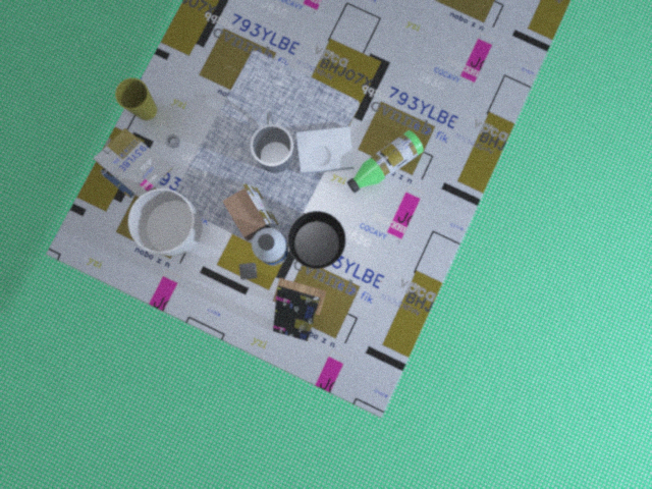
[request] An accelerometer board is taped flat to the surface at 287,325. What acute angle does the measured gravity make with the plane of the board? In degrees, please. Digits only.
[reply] 23
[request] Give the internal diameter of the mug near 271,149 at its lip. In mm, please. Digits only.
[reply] 77
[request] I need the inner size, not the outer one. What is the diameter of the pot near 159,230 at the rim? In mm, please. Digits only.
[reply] 121
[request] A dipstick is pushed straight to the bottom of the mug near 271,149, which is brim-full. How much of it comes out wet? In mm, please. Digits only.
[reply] 85
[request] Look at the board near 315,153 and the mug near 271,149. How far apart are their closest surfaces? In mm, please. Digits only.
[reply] 13
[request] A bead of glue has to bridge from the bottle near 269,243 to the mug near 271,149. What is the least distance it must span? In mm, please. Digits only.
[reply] 128
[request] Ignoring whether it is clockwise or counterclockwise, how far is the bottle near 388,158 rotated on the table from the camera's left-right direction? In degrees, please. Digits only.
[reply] 36
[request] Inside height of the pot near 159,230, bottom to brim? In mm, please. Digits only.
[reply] 91
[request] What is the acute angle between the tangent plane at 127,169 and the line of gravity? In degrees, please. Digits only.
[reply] 82
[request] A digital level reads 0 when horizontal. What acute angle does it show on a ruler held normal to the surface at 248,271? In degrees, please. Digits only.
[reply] 90
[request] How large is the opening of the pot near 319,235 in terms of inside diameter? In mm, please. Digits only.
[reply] 114
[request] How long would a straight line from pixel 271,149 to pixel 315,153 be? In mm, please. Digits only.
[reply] 96
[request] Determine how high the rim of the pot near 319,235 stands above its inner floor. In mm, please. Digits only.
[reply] 70
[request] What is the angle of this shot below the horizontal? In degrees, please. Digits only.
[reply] 84
